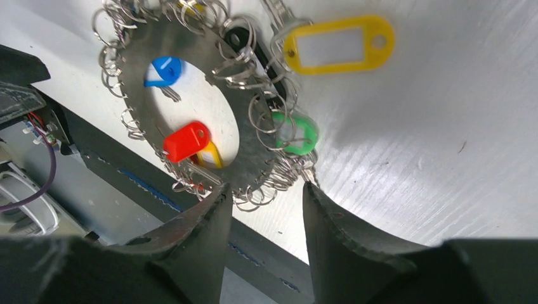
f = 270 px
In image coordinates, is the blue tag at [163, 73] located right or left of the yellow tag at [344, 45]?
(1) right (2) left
(2) left
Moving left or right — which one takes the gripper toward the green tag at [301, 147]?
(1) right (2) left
(1) right
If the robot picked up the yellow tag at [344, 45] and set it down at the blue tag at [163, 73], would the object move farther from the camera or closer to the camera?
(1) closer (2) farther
(2) farther
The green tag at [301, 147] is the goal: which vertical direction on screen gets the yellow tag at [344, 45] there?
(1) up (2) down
(2) down
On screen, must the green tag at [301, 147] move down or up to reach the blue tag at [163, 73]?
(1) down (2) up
(2) up
